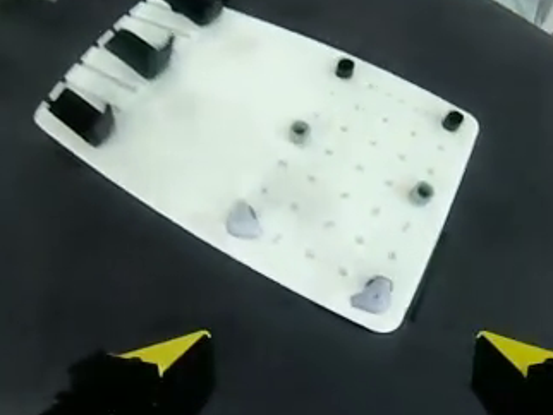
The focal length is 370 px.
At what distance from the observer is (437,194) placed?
7.96 inches

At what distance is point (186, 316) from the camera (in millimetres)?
188

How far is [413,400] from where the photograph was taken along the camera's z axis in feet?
0.548

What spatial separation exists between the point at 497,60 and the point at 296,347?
0.897 feet

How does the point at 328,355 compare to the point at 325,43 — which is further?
the point at 325,43

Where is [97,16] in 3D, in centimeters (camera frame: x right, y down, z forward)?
(-18.2, -17.8, 28.3)

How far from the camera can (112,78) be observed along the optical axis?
0.243 metres

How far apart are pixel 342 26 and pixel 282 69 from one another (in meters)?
0.071

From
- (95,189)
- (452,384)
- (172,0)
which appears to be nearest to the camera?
(452,384)

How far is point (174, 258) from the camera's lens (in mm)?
199

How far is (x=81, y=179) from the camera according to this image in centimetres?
21.9

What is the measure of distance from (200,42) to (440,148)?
0.189 m

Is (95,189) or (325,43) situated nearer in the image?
(95,189)

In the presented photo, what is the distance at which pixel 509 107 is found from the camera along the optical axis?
23.1 centimetres

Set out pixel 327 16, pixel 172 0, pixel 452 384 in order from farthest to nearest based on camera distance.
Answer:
pixel 327 16 → pixel 172 0 → pixel 452 384

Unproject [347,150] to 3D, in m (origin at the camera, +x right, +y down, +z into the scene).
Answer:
(0.042, -0.035, 0.214)

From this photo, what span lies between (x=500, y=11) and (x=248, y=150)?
292 mm

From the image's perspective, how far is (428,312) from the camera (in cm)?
18.3

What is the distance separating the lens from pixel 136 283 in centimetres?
19.5

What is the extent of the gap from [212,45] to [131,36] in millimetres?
62

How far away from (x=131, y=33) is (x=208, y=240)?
16.2 centimetres

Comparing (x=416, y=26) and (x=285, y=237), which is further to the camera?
(x=416, y=26)

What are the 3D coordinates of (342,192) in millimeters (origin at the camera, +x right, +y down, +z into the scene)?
(37, -8, 204)
